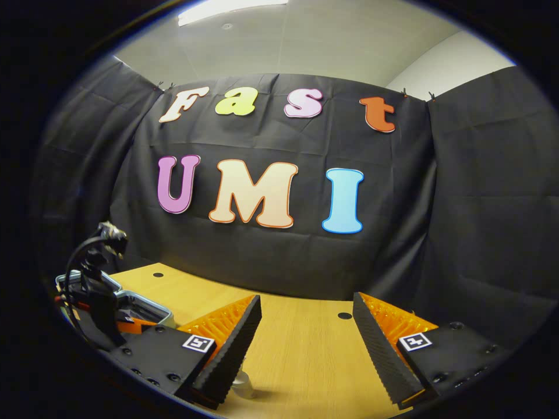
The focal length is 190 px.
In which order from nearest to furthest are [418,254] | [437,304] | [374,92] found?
[437,304]
[418,254]
[374,92]

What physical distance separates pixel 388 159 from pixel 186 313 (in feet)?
3.607

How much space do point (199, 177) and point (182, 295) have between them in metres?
0.587

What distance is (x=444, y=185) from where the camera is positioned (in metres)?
0.606

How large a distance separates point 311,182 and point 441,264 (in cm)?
71.8

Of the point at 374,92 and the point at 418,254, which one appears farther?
the point at 374,92

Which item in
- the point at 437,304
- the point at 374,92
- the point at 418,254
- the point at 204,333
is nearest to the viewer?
the point at 204,333

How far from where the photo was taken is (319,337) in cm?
45.1

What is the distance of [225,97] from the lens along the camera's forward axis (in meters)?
0.878

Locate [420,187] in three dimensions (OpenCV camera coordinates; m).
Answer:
(0.673, -0.132, 0.706)

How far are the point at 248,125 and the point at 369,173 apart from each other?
636 millimetres

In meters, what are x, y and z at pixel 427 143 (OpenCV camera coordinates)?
(0.765, -0.418, 0.693)

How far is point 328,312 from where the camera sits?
611 mm

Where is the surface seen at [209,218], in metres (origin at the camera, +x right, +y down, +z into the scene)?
(-0.311, 0.043, 0.784)

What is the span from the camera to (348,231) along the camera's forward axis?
28.41 inches

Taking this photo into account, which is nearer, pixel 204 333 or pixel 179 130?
pixel 204 333

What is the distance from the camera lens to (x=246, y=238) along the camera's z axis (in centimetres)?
77.7

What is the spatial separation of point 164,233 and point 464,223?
1.370m

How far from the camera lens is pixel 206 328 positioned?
0.294 ft

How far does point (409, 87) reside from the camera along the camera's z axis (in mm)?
1173

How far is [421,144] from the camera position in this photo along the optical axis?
700 mm

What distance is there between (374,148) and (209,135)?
2.665ft
